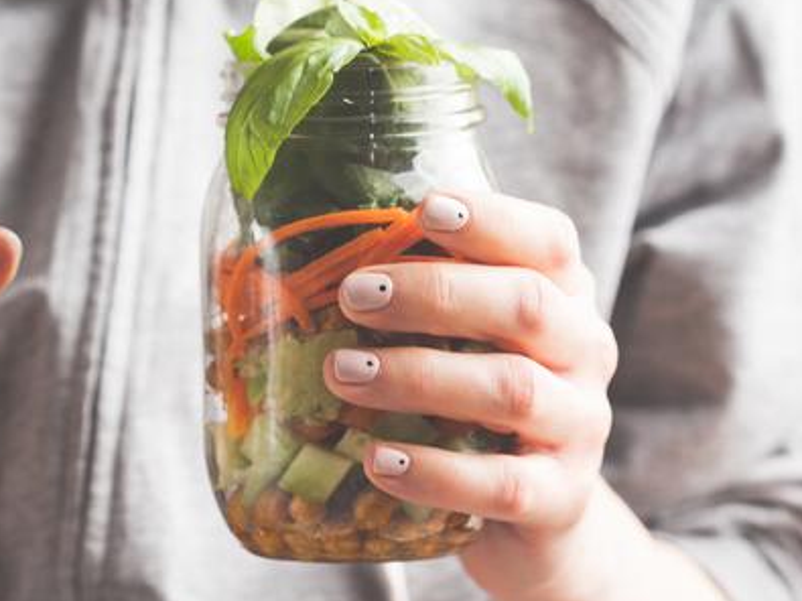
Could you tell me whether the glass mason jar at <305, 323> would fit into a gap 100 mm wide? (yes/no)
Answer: Yes.
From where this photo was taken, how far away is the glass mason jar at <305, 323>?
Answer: 643 mm.
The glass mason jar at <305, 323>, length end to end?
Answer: 132 mm.
